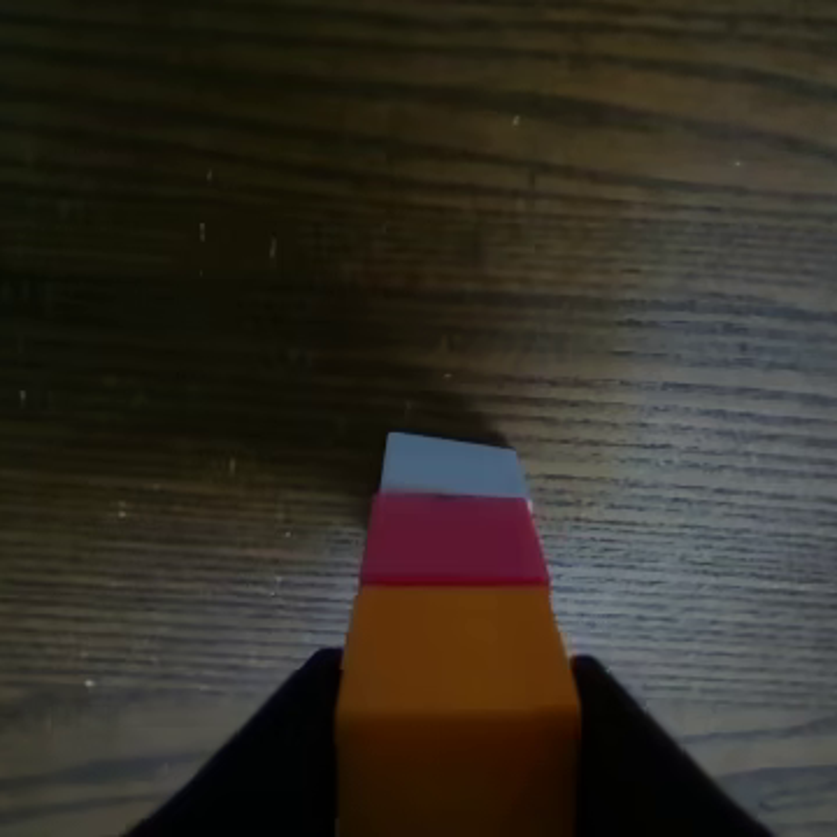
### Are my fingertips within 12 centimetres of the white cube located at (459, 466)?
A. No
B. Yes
B

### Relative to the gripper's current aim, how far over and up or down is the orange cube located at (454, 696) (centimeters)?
right: 0.2 centimetres and up: 1.3 centimetres

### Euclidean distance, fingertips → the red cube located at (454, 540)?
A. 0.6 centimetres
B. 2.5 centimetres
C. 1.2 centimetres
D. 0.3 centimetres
B

